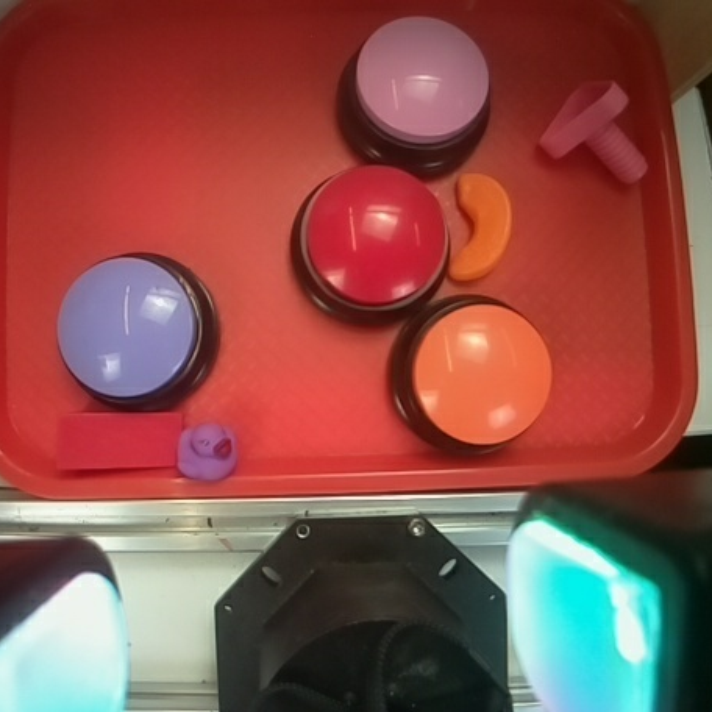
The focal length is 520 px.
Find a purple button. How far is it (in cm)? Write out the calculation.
Pixel: (422, 69)
Endpoints: (356, 80), (487, 80)
Size in the image = 487 - 356 = 131 px
Real size ≈ 7.2 cm
Depth = focal length × real size / size in the image = 520 × 7.2 / 131 = 28.6 cm
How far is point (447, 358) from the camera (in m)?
0.26
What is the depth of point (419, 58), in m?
0.27
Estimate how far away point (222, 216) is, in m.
0.30
